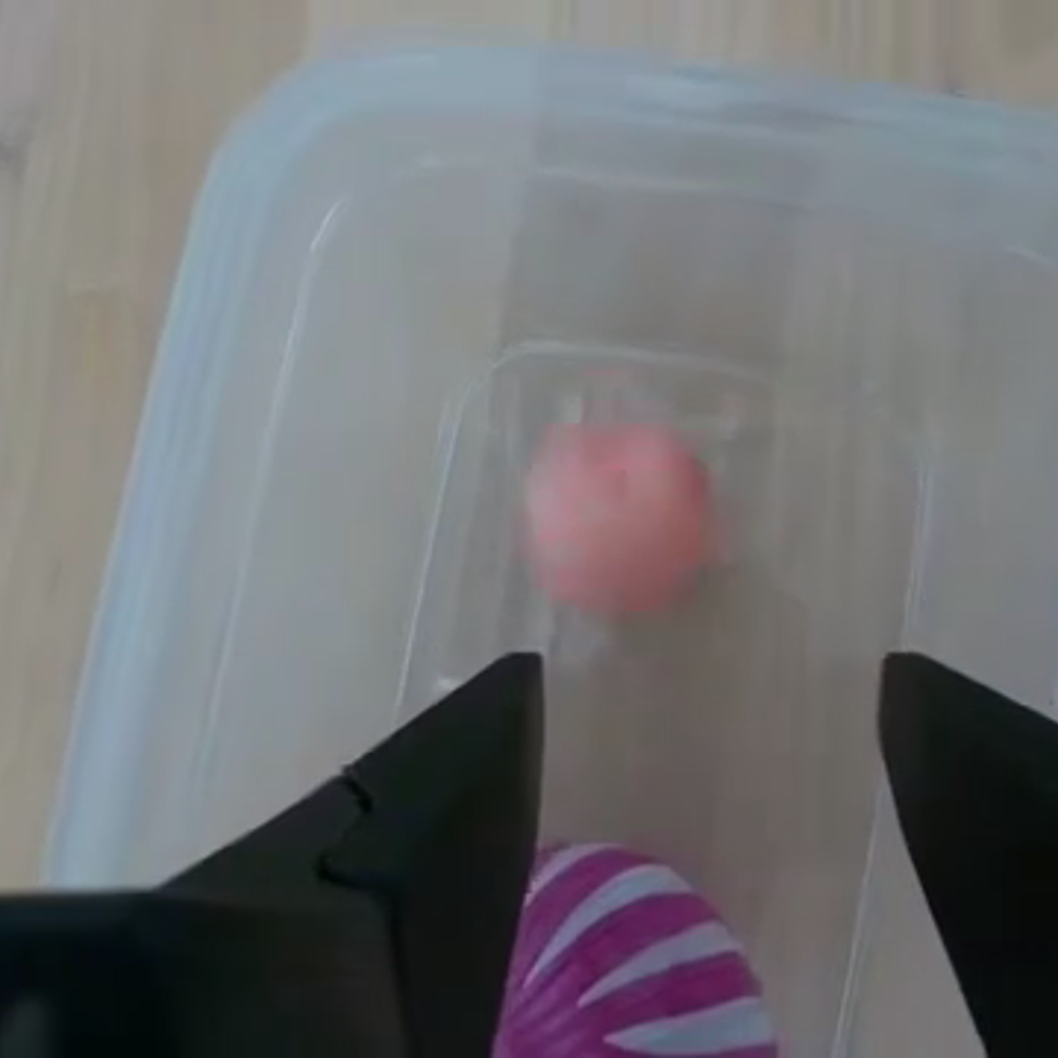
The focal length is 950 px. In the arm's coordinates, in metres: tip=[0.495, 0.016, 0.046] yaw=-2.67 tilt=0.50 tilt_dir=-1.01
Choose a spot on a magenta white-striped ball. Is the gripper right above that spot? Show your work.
Magenta white-striped ball: pixel (630, 971)
Spot straight below the gripper: (710, 698)
Error right in the picture ≈ -0.011 m
Error up in the picture ≈ -0.031 m
Picture right, in the arm's axes = (cos(yaw), sin(yaw)) = (cos(-2.67), sin(-2.67)) = (-0.891, -0.454)
Picture up, in the arm's axes = (-sin(yaw), cos(yaw)) = (0.454, -0.891)
Move = error right × picture right + error up × picture up = -0.011 × (-0.891, -0.454) + (-0.031) × (0.454, -0.891) = (-0.004, 0.033) m
Goal = tip + move = (0.495, 0.016) + (-0.004, 0.033) = (0.491, 0.049) m
Length of the move = √((-0.004)² + 0.033²) = 0.033 m
Lined up (within 0.02 m)? 0.033 ≥ 0.02, so no
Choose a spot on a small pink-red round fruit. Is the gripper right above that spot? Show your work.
Small pink-red round fruit: pixel (621, 530)
Spot straight below the gripper: (710, 698)
Error right in the picture ≈ -0.014 m
Error up in the picture ≈ 0.024 m
Picture right, in the arm's axes = (cos(yaw), sin(yaw)) = (cos(-2.67), sin(-2.67)) = (-0.891, -0.454)
Picture up, in the arm's axes = (-sin(yaw), cos(yaw)) = (0.454, -0.891)
Move = error right × picture right + error up × picture up = -0.014 × (-0.891, -0.454) + 0.024 × (0.454, -0.891) = (0.023, -0.015) m
Goal = tip + move = (0.495, 0.016) + (0.023, -0.015) = (0.518, 0.001) m
Length of the move = √(0.023² + (-0.015)²) = 0.027 m
Lined up (within 0.02 m)? 0.027 ≥ 0.02, so no
